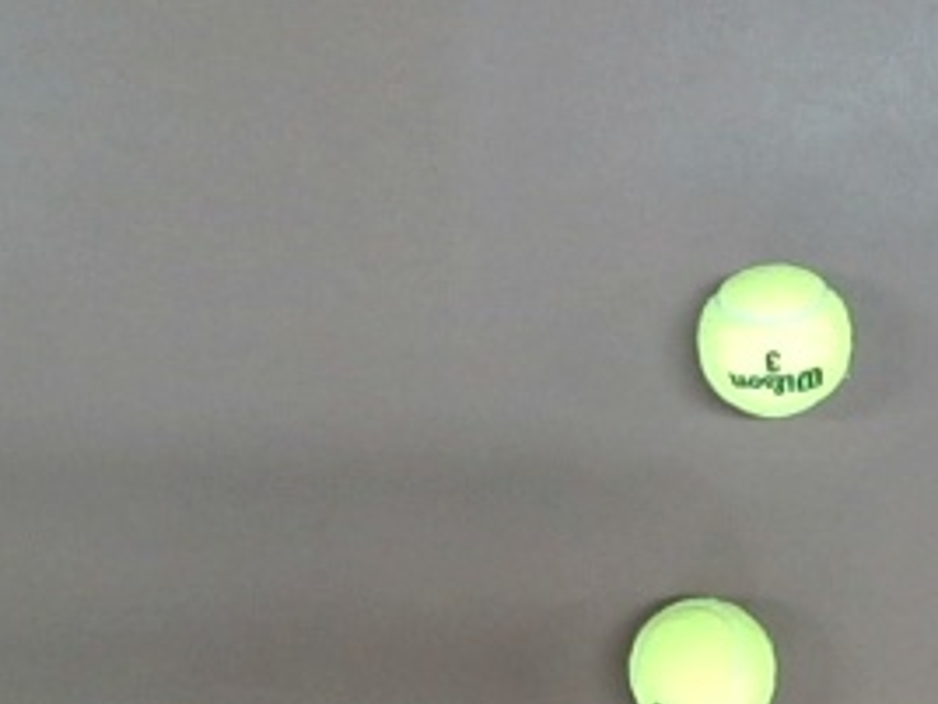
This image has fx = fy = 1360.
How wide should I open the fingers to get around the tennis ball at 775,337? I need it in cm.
Probably around 6.5 centimeters.
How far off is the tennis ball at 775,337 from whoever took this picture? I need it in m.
Around 0.576 meters.
